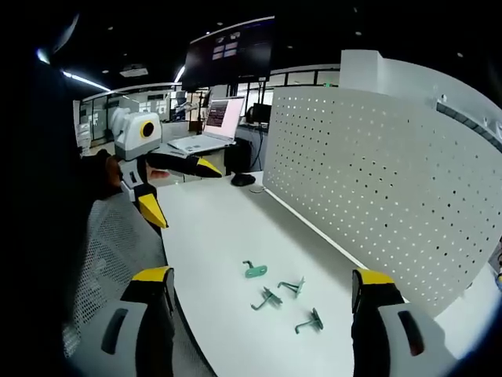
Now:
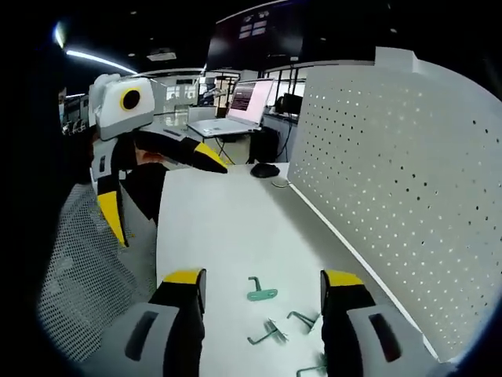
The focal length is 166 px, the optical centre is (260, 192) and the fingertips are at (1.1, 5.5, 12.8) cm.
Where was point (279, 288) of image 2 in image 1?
[267, 264]
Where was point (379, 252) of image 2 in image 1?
[351, 238]
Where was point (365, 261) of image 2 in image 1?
[340, 246]
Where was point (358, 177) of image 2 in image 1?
[327, 181]
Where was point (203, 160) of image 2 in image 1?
[205, 171]
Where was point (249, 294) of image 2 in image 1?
[245, 272]
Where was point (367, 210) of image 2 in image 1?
[336, 206]
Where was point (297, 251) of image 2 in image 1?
[280, 241]
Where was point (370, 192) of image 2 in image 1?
[337, 191]
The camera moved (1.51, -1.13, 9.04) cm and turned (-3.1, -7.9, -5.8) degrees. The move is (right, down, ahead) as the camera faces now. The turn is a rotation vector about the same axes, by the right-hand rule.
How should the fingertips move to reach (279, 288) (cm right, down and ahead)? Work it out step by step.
Same point in image 1: (267, 264)
Lens distortion: too large to triangulate
Estimated depth ≈ 23.0 cm
Right of the camera ≈ 3.0 cm
Down from the camera ≈ 15.1 cm
From the fingertips = (right, down, depth) - fingertips = (3.0, 15.1, 23.0) - (1.1, 5.5, 12.8) = (1.9, 9.6, 10.2) cm
Is that point where the fingertips would close? no
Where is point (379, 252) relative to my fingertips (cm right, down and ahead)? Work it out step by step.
Same point in image 1: (351, 238)
Lens distortion: too large to triangulate
Estimated depth ≈ 23.9 cm
Right of the camera ≈ 22.4 cm
Down from the camera ≈ 11.3 cm
From the fingertips = (right, down, depth) - fingertips = (22.4, 11.3, 23.9) - (1.1, 5.5, 12.8) = (21.3, 5.8, 11.1) cm
Is that point where the fingertips would close? no
